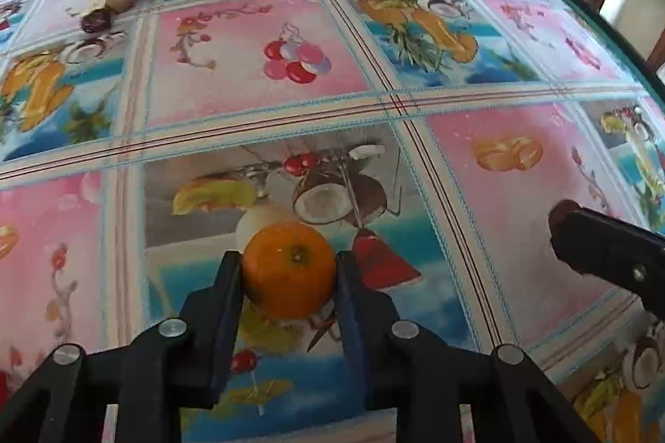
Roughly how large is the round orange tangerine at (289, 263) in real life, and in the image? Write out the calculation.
Actual span ≈ 3.3 cm
Edge pixels: (289, 221), (289, 320)
Span in the image = 320 - 221 = 99 px
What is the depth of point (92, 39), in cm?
22.5
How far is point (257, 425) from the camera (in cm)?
9.9
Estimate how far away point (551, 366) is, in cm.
10.1
